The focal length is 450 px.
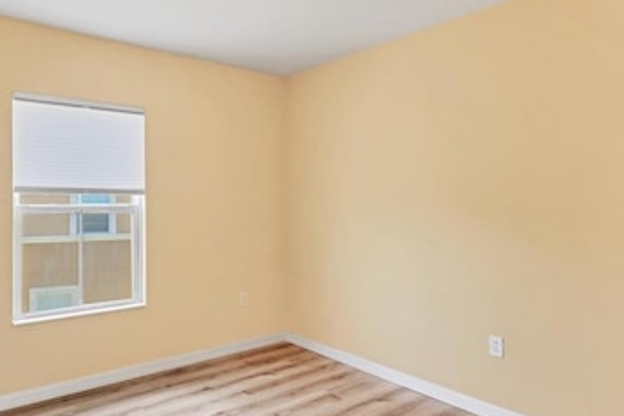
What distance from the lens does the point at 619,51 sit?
250 centimetres

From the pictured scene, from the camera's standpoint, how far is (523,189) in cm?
284

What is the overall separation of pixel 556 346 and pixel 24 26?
378cm

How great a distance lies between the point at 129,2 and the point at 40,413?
2612mm

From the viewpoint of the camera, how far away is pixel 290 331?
4.33m

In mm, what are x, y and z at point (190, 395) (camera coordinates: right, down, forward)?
(-857, 1289, 3050)

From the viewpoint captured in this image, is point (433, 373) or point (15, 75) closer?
point (15, 75)

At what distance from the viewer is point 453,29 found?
313cm

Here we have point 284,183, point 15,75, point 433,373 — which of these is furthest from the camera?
point 284,183

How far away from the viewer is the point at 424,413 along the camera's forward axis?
3.00 metres

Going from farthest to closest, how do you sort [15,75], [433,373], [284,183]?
[284,183] > [433,373] > [15,75]

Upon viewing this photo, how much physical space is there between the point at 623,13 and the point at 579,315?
1544 mm

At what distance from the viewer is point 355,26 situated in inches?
125

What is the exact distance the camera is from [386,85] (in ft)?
11.6

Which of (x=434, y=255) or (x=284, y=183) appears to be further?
(x=284, y=183)

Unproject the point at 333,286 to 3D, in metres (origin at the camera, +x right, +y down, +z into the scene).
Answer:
(0.14, 0.67, 3.95)

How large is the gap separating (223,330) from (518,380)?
7.18ft

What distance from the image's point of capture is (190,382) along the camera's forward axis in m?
3.26

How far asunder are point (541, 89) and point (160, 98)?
8.48 feet

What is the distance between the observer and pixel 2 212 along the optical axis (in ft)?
8.77

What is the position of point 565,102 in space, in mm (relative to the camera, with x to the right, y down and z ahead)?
(1330, -575, 2677)

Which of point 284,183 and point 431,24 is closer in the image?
point 431,24

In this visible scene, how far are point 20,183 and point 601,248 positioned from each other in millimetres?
3430
